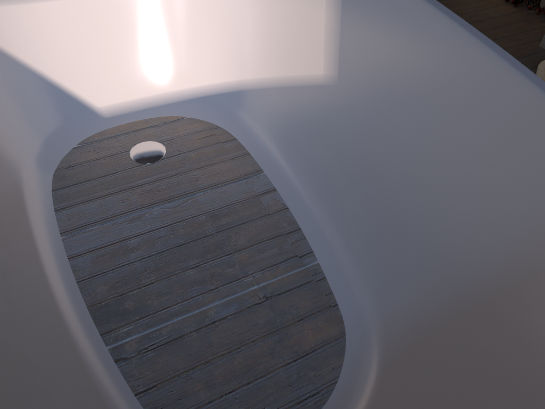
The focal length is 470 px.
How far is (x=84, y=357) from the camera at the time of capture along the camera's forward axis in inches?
42.7

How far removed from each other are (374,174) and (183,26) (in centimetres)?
96

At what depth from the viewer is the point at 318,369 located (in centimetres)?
112

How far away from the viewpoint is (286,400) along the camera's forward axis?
107cm

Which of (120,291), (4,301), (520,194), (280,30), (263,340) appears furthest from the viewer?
(280,30)

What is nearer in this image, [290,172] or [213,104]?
[290,172]

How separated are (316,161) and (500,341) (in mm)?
769

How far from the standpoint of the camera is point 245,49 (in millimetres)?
1659

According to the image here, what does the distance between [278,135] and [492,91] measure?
81 cm

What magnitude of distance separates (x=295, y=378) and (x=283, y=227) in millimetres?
461

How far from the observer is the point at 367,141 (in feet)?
4.05

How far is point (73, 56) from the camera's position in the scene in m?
1.64

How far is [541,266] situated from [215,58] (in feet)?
4.32

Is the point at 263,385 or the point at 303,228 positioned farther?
the point at 303,228

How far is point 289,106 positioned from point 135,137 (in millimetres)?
566

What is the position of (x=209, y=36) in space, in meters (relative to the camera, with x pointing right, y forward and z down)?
(-0.23, 1.71, -0.61)

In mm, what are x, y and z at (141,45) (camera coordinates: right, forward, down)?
(-479, 1723, -580)

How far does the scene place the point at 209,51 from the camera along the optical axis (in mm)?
1729

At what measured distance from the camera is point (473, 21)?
243cm

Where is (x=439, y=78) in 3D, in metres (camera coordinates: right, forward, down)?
(0.35, 1.00, -0.27)

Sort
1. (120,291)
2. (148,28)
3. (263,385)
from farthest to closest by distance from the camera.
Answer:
(148,28) → (120,291) → (263,385)

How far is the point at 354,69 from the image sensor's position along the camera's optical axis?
1249 mm
